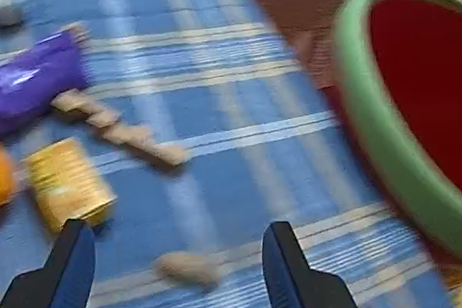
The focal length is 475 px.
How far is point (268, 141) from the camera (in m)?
0.266
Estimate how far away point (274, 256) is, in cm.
10.6
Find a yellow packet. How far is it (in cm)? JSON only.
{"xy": [70, 188], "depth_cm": 20.6}
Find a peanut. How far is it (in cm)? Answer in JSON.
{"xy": [187, 267], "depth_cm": 20.2}
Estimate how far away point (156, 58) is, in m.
0.293
